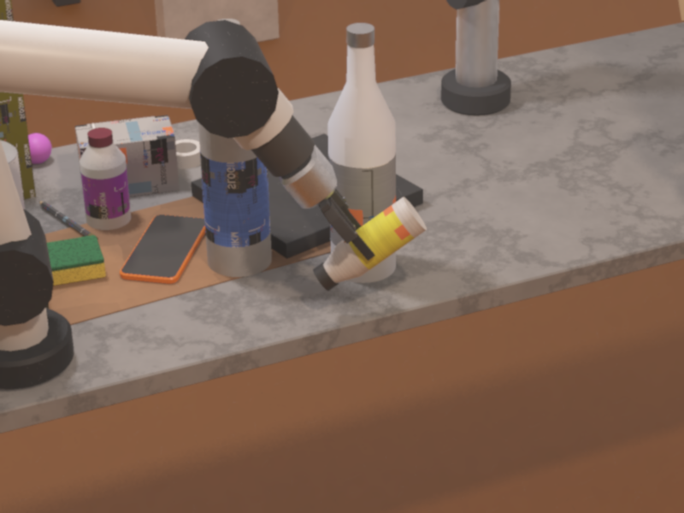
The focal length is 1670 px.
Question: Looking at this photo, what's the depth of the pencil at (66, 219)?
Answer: The distance from the camera to the pencil at (66, 219) is 2.06 m.

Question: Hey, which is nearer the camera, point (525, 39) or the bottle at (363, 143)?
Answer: Between the bottle at (363, 143) and point (525, 39), the nearer to the camera turns out to be the bottle at (363, 143).

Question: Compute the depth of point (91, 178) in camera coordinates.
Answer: From the viewpoint of this photo, point (91, 178) is 2.01 m away.

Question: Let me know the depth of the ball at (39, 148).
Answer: By my estimate, the ball at (39, 148) is 2.18 m from the camera.

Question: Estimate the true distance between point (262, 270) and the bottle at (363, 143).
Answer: The Euclidean distance from point (262, 270) to the bottle at (363, 143) measures 0.22 m.

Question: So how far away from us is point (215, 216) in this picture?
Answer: Relative to the camera, point (215, 216) sits at a depth of 1.91 m.

